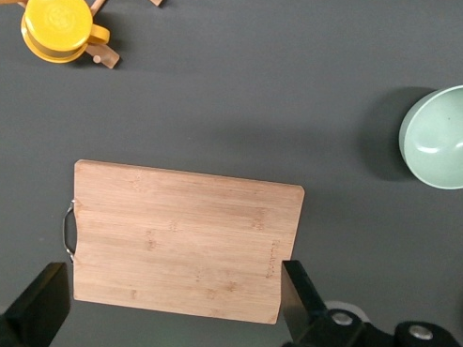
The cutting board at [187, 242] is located 0.39 m from the end effector's fingertips.
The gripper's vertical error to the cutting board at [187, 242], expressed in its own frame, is 0.11 m down.
